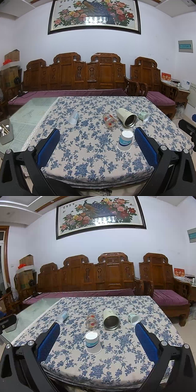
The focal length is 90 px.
Can you tell me which is farther away, the table near (82, 151) or pixel (122, 28)?
A) the table near (82, 151)
B) pixel (122, 28)
Answer: B) pixel (122, 28)
Can you tell me which is farther away, the cream steel-lined mug near (126, 117) or the carved wooden sofa near (75, 78)?
A) the carved wooden sofa
B) the cream steel-lined mug
Answer: A) the carved wooden sofa
Can you tell me which is farther away, the small green cup near (143, 115) or pixel (152, 33)?
A) the small green cup near (143, 115)
B) pixel (152, 33)
Answer: B) pixel (152, 33)
